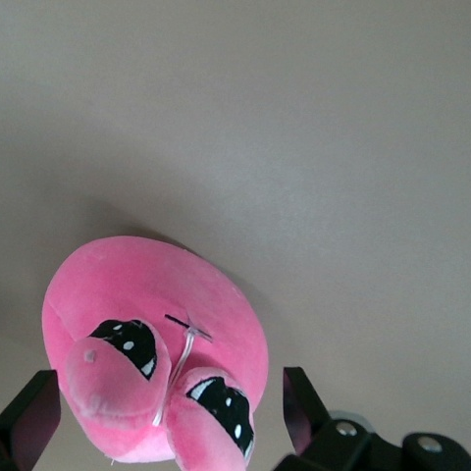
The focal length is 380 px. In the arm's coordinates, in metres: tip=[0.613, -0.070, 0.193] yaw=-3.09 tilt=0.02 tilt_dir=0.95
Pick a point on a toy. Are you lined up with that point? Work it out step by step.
Toy: at (156, 342)
Where the gripper would land: (178, 328)
Error right in the image ~ -0.011 m
Error up in the image ~ -0.002 m
Image right, in the arm's axes = (cos(yaw), sin(yaw)) = (cos(-3.09), sin(-3.09)) = (-0.999, -0.052)
Image up, in the arm's axes = (-sin(yaw), cos(yaw)) = (0.052, -0.999)
Move = error right * image right + error up * image up = -0.011 * (-0.999, -0.052) + (-0.002) * (0.052, -0.999) = (0.011, 0.003) m
New position = tip + move = (0.613, -0.070) + (0.011, 0.003) = (0.624, -0.067) m
Length of the move = sqrt(0.011**2 + 0.003**2) = 0.011 m
Lined up (within 0.02 m)? 0.011 < 0.02, so yes
